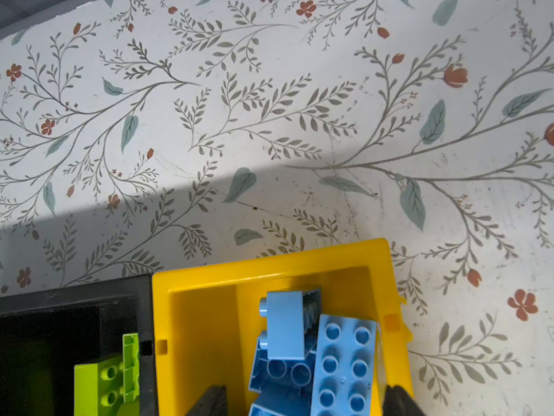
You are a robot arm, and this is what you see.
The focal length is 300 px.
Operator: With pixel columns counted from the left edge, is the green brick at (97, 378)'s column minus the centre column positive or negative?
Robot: negative
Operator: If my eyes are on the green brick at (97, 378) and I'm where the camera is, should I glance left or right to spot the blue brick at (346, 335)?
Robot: right
